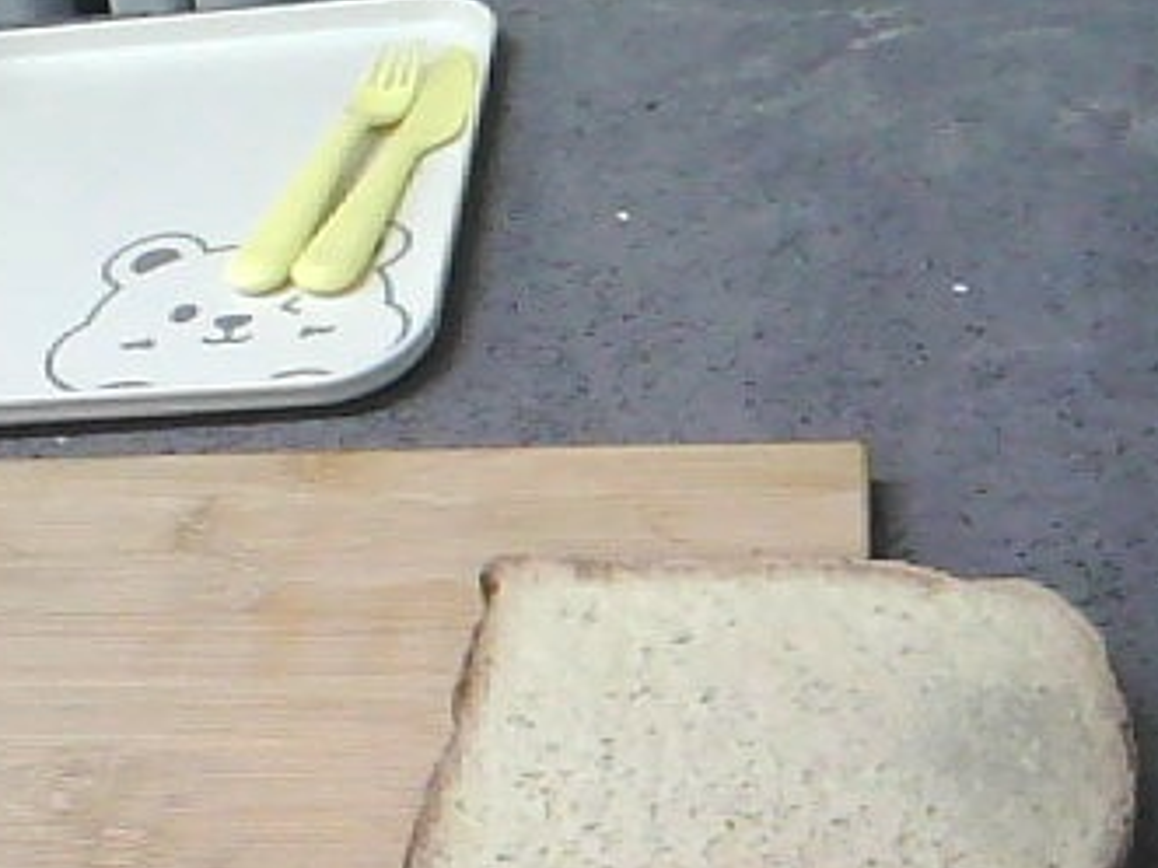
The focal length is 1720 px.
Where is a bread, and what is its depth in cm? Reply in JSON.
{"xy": [834, 775], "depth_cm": 33.4}
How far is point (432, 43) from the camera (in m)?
0.667
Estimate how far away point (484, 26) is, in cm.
65.5
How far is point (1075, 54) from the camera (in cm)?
60.5
